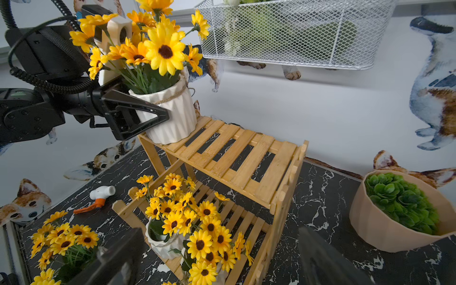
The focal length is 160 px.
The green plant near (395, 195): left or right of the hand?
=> Right
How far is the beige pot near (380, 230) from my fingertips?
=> ~40.3 cm
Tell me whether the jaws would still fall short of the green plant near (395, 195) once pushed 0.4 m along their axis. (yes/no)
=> No
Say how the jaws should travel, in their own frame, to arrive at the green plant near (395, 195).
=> 34.4 cm to the right, then 13.8 cm down, then 18.1 cm forward
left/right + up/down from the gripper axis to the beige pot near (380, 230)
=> 31.7 cm to the right, then 19.8 cm down
